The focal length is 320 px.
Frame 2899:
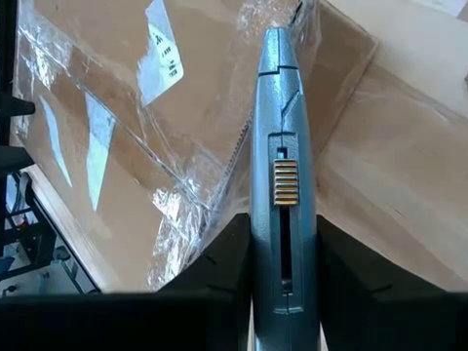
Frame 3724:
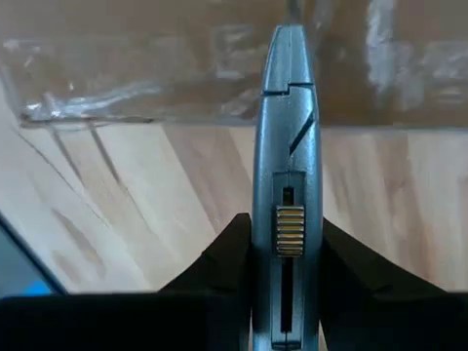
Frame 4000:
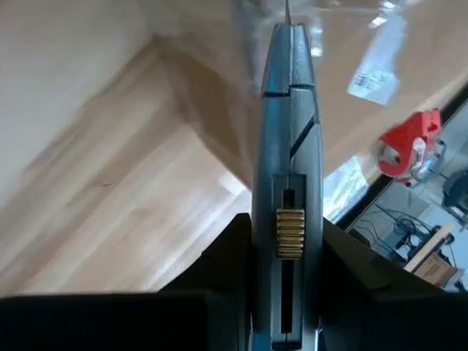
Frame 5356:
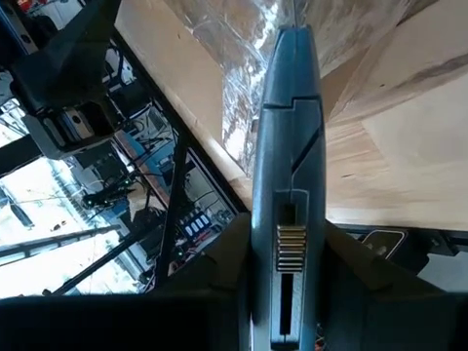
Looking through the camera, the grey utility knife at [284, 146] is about seven centimetres away.
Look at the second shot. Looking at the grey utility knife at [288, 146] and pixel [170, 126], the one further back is pixel [170, 126].
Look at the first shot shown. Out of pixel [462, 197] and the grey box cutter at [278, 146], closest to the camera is the grey box cutter at [278, 146].
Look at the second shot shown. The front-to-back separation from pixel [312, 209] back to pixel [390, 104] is ten centimetres.
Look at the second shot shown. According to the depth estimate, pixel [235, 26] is eighteen centimetres from the camera.
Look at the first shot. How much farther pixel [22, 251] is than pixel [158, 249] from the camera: two hundred seventeen centimetres.
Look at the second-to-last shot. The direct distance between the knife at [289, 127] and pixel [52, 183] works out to sixteen centimetres.
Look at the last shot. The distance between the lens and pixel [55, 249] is three hundred fifty-nine centimetres.
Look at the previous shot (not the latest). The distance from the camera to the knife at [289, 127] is eight centimetres.
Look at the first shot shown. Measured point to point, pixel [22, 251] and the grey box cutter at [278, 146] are two hundred eighty-one centimetres apart.
